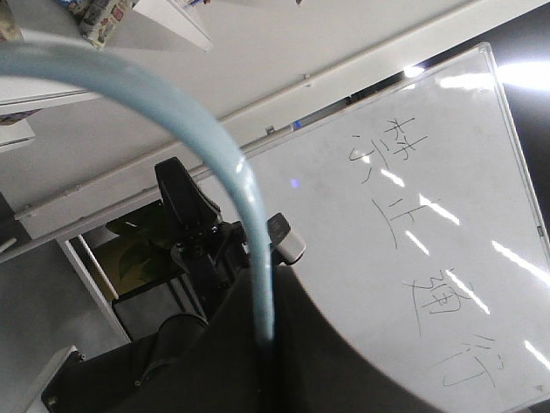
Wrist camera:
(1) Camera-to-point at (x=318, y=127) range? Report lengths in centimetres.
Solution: 114.8
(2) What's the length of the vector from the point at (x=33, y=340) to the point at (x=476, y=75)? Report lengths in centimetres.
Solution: 164.6
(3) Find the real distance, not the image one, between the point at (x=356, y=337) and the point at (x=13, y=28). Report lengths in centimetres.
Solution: 117.1
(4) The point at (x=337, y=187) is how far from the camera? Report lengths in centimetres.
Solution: 119.5
